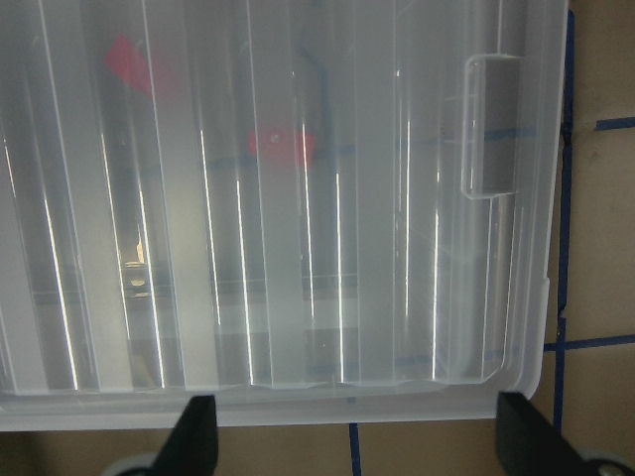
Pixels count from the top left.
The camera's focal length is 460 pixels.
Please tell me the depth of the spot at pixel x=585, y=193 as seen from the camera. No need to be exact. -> 47 centimeters
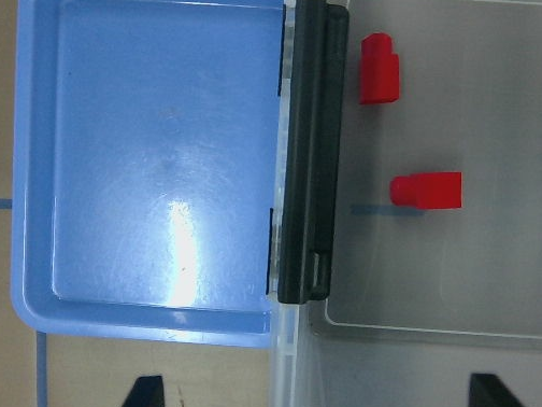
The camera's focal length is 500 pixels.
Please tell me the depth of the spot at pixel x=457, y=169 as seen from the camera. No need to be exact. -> 46 centimeters
